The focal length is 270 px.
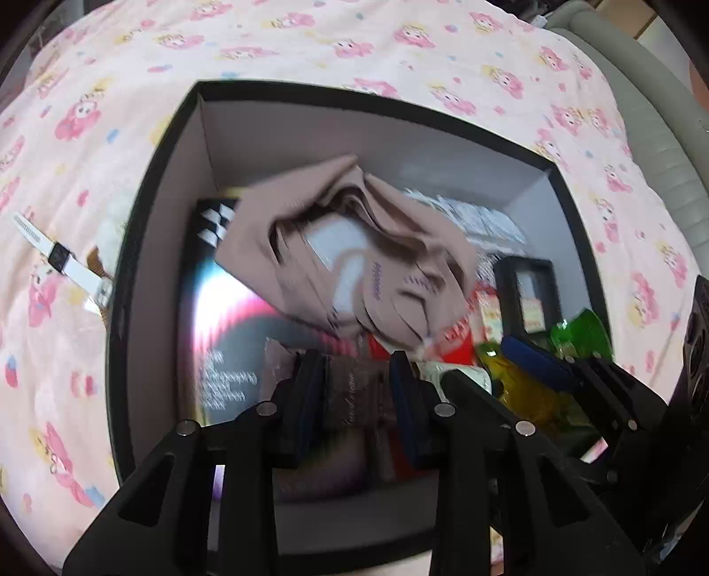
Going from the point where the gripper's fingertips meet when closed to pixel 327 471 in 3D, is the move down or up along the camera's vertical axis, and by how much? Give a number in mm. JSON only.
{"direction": "down", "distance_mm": 65}

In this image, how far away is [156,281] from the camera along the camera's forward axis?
0.10 meters

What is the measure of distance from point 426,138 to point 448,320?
126mm

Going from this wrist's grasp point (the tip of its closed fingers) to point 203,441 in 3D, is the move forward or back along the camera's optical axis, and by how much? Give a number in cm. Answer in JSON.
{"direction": "back", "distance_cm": 6.6}

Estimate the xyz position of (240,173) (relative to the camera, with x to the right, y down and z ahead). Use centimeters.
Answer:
(-8.4, -8.9, 18.1)

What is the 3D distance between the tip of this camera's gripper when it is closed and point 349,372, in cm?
0.7

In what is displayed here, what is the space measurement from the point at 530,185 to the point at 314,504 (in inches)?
12.25

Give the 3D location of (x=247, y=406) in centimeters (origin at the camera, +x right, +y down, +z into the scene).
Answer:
(-5.4, 6.0, 12.6)

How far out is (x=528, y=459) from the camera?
52 mm

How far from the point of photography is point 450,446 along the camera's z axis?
0.06 m

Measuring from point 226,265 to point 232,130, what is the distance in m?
0.09

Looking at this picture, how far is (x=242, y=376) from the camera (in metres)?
0.13

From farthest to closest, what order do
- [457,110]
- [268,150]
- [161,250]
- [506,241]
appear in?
[457,110] → [506,241] → [268,150] → [161,250]

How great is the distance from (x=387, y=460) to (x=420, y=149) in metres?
0.21

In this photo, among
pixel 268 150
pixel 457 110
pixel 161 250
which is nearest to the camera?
pixel 161 250

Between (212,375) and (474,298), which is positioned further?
(474,298)

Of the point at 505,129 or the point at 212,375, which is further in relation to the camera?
the point at 505,129

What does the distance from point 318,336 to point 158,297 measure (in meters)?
0.09

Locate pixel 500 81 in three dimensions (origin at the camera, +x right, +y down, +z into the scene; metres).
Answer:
(0.294, -0.411, 0.356)

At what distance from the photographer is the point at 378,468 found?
5.29 inches

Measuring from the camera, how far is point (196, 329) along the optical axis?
13.0 centimetres

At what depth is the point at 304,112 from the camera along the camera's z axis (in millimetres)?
141

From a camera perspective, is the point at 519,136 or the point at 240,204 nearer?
the point at 240,204

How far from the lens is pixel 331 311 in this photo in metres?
0.14

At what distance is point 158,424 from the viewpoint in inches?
3.57

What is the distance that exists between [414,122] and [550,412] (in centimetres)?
21.6

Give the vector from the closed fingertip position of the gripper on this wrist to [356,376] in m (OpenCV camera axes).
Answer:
(0.003, 0.009, 0.003)
